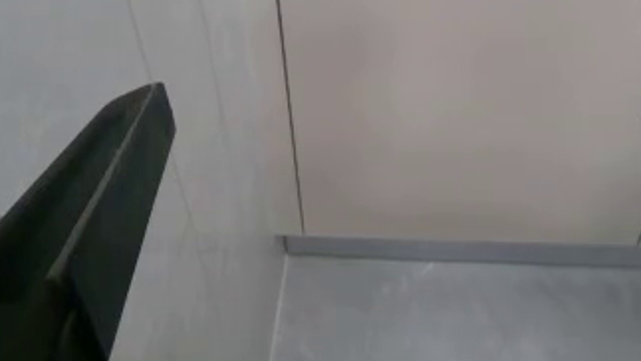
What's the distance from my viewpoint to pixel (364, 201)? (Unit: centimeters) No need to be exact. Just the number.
76
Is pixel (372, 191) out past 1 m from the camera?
no
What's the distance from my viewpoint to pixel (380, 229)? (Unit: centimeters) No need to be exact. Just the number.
79
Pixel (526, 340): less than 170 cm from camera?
yes
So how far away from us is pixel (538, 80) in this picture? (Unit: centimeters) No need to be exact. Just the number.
61
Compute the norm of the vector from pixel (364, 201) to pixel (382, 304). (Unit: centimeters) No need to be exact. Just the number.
15
